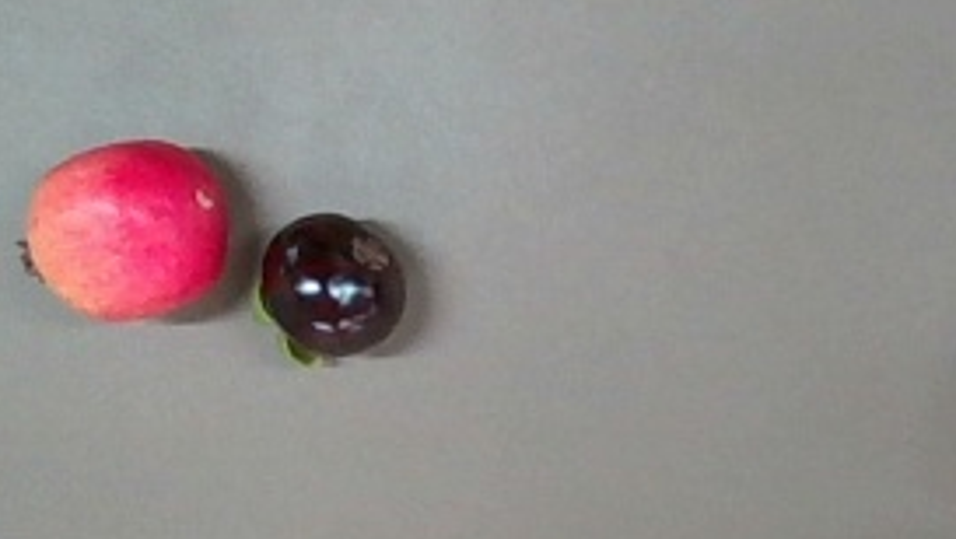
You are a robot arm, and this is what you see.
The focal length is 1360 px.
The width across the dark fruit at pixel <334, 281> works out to 5.9 cm.
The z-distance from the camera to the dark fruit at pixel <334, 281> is 55.6 cm.
